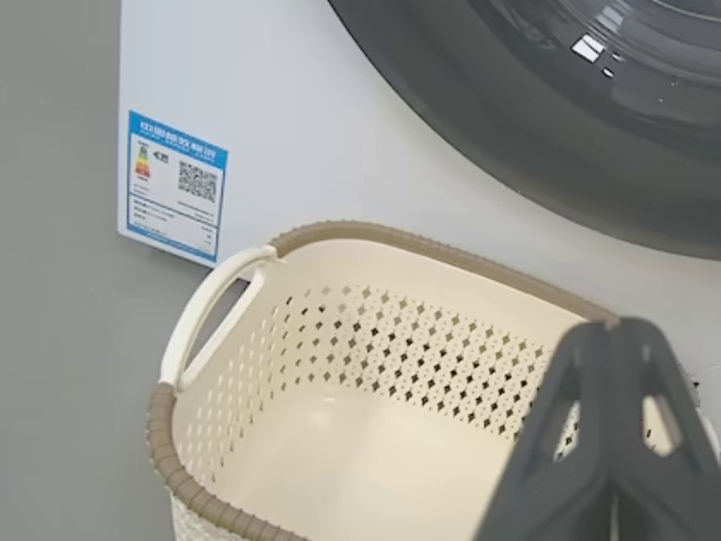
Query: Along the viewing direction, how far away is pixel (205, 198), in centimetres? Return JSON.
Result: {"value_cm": 62.4}
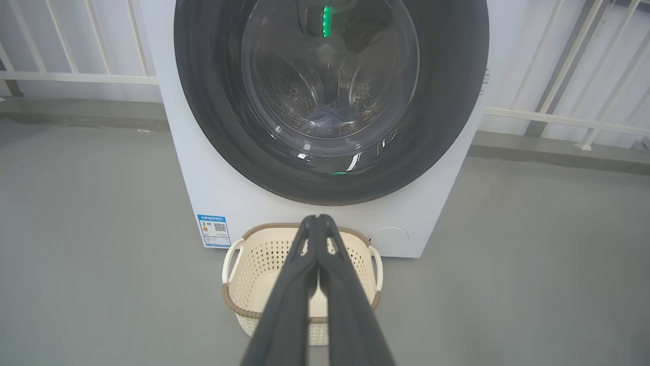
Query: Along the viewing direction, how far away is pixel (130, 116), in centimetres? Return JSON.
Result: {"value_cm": 106.2}
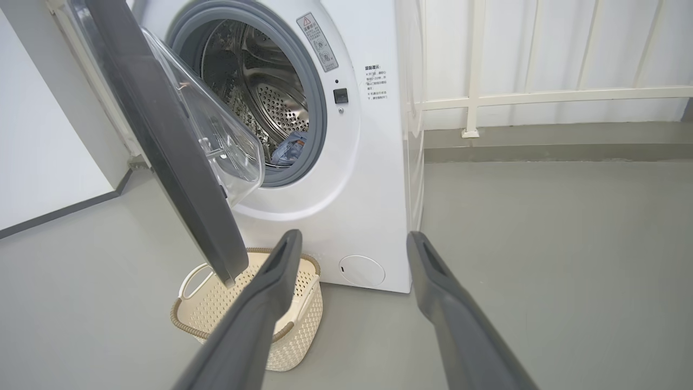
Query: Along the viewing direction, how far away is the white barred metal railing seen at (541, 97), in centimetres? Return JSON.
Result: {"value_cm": 93.7}
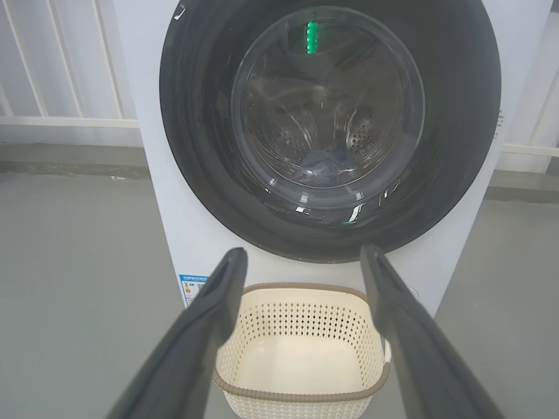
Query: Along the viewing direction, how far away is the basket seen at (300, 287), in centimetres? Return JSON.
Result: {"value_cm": 57.9}
